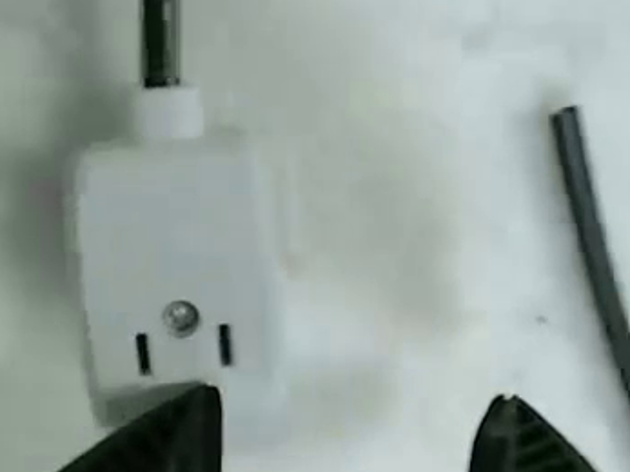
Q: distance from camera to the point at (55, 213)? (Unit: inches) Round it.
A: 5 inches
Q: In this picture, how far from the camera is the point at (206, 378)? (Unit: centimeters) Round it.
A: 13 centimeters
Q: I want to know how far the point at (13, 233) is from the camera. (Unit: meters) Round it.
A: 0.13 meters
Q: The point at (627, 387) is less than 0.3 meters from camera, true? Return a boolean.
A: true
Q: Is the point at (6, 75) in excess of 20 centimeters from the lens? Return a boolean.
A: false
